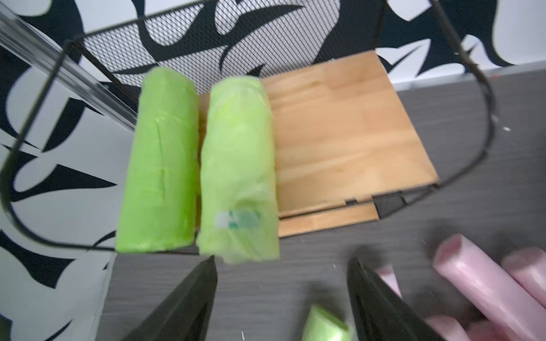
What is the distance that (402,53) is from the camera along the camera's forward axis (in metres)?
0.360

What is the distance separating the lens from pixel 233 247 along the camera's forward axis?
0.393 ft

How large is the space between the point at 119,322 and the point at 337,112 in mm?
436

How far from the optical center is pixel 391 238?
291mm

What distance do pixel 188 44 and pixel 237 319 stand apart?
1.368 feet

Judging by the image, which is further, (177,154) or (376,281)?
(177,154)

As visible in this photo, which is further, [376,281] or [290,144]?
[290,144]

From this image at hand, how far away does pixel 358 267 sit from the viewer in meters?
0.084

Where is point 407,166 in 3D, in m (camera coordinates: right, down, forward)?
(0.110, 0.002, 0.163)

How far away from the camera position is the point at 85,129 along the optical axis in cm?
38.2

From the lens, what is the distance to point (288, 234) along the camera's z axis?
11.95 inches

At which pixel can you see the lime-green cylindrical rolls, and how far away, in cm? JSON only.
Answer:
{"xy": [159, 165], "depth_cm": 14.6}

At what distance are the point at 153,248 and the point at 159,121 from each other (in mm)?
94

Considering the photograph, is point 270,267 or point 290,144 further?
point 270,267

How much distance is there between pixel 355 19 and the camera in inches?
12.02

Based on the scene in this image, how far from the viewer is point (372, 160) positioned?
0.557 feet

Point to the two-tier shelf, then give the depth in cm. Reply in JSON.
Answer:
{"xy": [340, 133], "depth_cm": 18.3}

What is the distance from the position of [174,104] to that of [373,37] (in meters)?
0.341

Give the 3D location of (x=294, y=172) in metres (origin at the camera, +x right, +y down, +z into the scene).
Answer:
(0.015, 0.007, 0.175)
